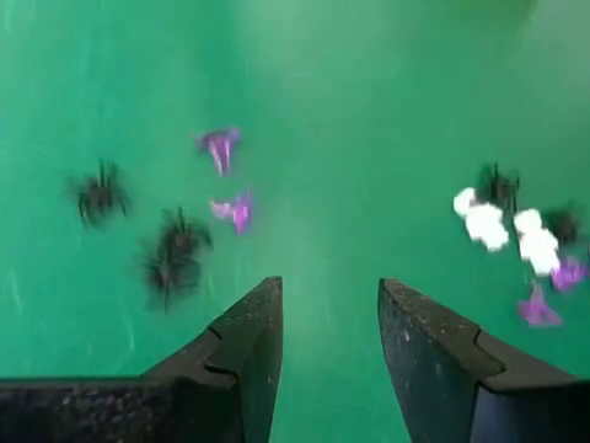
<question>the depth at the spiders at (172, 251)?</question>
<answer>About 19.6 cm.</answer>
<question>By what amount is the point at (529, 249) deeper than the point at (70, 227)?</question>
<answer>About 3.5 cm.</answer>
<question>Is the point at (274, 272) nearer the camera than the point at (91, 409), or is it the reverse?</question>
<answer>The point at (91, 409).</answer>
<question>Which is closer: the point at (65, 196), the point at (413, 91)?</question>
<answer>The point at (65, 196).</answer>
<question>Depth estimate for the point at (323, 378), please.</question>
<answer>About 19.2 cm.</answer>
